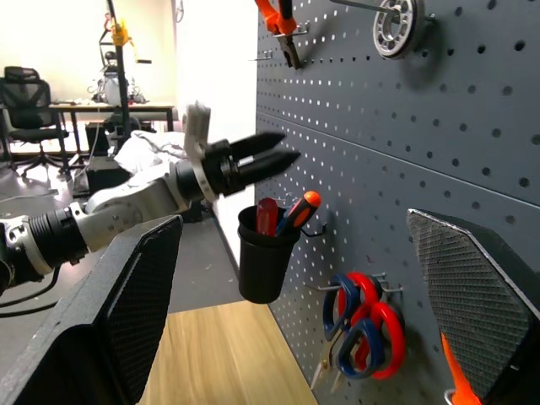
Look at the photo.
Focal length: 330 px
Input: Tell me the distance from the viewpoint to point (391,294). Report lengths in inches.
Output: 12.7 inches
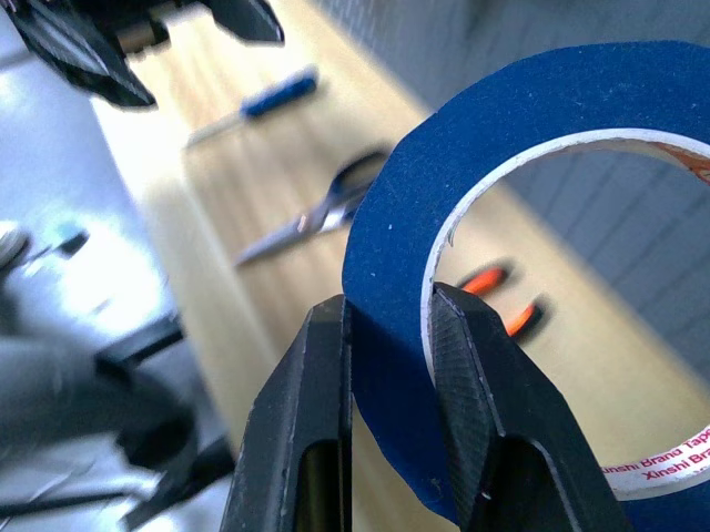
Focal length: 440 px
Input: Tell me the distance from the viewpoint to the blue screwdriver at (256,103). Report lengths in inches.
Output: 17.1 inches
